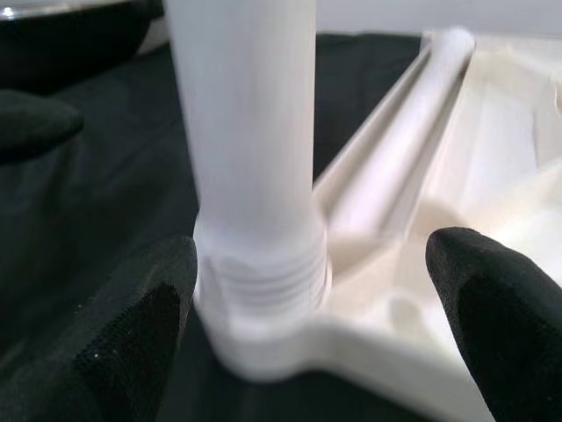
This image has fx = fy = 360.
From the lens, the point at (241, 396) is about 13.0 cm away.
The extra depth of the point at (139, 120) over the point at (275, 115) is 24.5 cm.
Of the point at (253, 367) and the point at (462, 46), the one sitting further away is the point at (462, 46).
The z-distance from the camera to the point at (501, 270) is 7.1 cm.
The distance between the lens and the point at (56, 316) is 16.3 cm.
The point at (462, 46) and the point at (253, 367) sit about 37.0 cm from each other.
